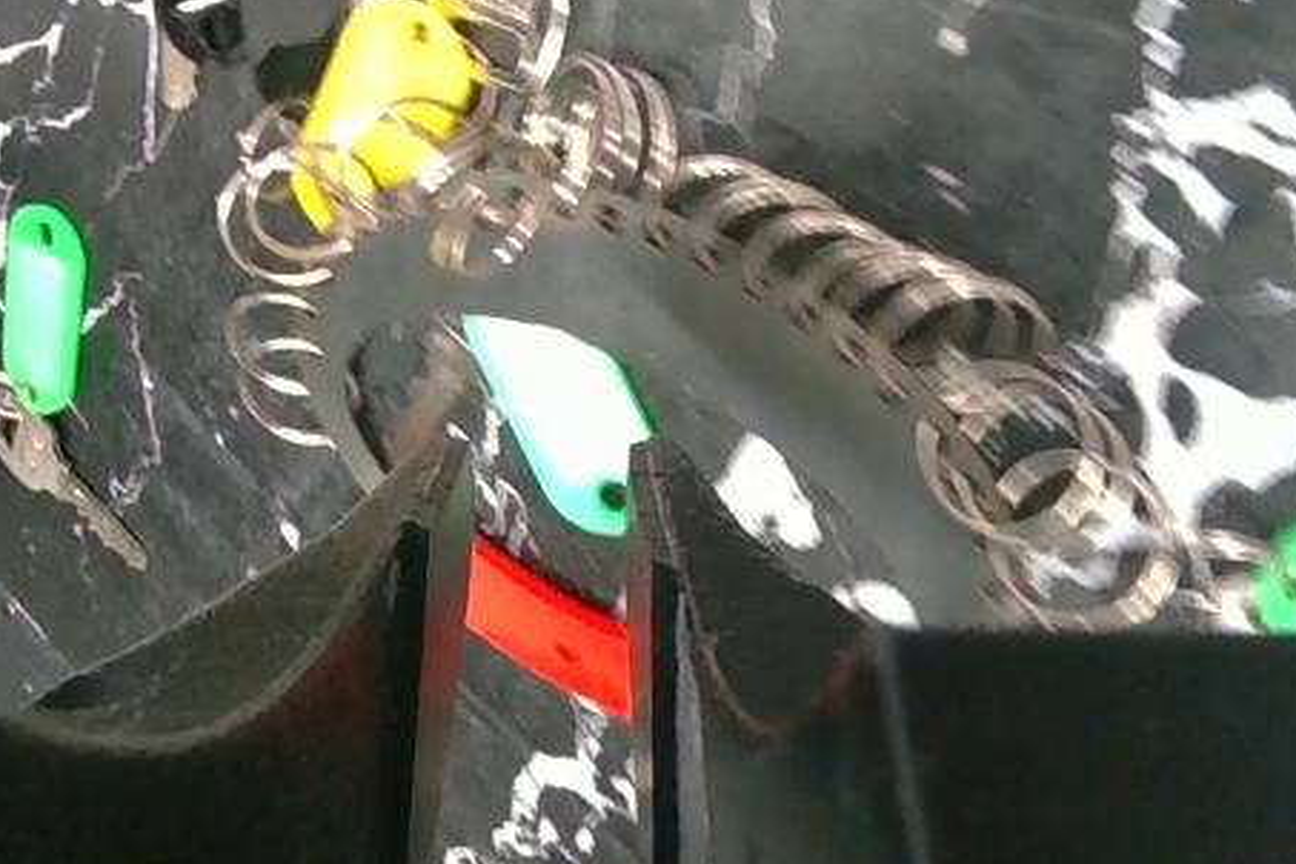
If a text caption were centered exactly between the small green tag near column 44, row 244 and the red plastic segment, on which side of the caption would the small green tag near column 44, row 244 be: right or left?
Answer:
Left.
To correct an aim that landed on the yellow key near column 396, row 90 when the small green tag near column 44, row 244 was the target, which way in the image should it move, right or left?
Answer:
Left.
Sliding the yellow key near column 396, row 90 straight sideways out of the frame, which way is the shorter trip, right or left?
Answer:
Left.
